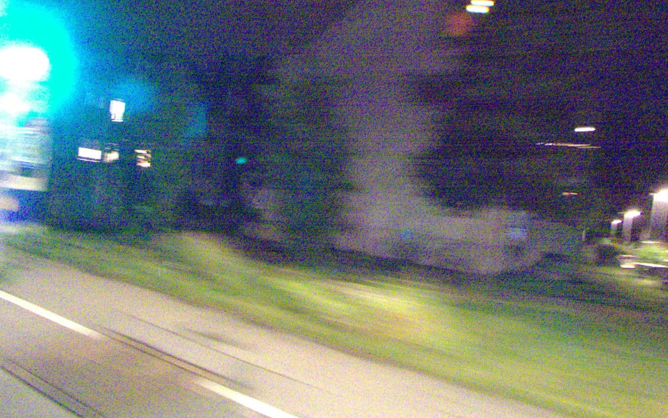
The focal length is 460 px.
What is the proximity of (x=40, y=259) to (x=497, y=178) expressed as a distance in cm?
738

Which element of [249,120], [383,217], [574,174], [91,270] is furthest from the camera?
[249,120]

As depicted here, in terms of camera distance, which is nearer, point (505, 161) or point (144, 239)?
point (505, 161)

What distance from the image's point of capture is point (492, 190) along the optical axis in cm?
769

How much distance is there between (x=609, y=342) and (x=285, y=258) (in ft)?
26.5

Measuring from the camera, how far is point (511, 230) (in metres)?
17.2

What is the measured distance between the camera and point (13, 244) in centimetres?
762

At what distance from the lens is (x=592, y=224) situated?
17567 millimetres

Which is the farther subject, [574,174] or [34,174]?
[34,174]

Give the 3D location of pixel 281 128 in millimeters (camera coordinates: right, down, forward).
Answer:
(-1135, -1668, 9933)

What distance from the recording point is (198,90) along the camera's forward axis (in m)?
10.8

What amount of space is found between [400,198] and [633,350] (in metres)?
11.6

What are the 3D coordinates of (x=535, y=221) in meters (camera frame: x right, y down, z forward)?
(8.85, 0.53, 19.99)

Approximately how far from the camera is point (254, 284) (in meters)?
6.43

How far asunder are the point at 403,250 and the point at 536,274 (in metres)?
5.90

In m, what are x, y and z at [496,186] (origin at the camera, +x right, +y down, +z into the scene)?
(2.78, -0.37, 7.82)

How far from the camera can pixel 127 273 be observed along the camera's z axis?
6.40m

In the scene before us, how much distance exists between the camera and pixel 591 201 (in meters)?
16.5

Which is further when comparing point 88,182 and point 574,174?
point 88,182

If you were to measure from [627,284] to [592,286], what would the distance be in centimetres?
351

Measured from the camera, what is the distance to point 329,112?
10190mm

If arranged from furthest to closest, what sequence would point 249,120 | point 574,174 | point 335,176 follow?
point 249,120 > point 335,176 > point 574,174

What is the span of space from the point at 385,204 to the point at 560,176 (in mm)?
10467
